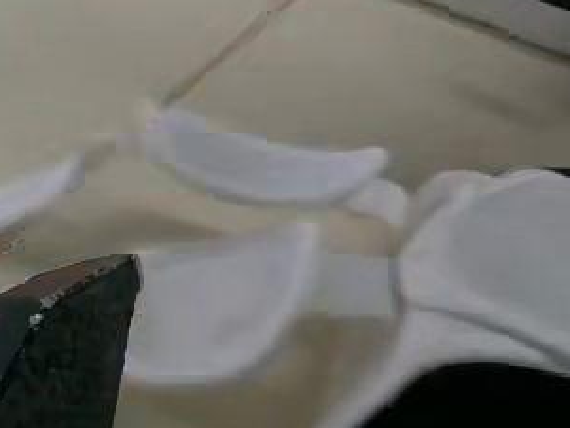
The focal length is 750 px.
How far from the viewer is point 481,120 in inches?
13.11

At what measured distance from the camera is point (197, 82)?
337 mm

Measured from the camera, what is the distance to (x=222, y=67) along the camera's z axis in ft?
1.141

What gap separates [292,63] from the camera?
355 mm

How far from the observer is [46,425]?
7.1 cm

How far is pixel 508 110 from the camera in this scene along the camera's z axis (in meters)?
0.339

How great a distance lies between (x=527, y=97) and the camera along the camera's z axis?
34.8cm

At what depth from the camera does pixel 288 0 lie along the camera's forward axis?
39.5 cm

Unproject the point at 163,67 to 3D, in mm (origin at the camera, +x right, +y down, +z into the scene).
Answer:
(-55, -67, 344)

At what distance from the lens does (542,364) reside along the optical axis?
0.146 meters
